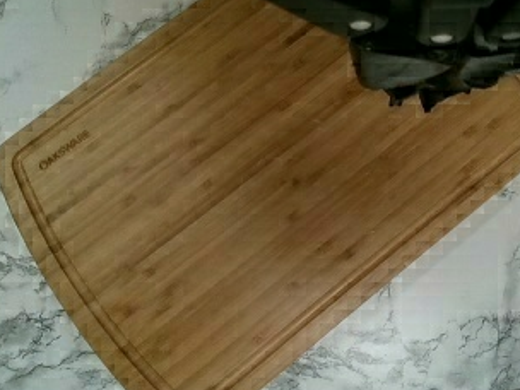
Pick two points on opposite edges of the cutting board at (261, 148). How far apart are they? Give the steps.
Actual size ≈ 29.4 cm
Edge pixels: (161, 28), (378, 289)
Size in the image = √((378 − 161)² + (289 − 28)²) = 339 px
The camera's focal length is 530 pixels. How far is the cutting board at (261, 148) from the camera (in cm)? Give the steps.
Depth = focal length × actual size ÷ size in the image = 530 × 29.4 ÷ 339 = 46.0 cm
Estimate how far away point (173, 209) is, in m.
0.433
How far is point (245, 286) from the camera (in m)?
0.418
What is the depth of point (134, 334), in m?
0.416
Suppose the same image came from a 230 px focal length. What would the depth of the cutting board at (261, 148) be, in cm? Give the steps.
Depth = focal length × actual size ÷ size in the image = 230 × 29.4 ÷ 339 = 19.9 cm
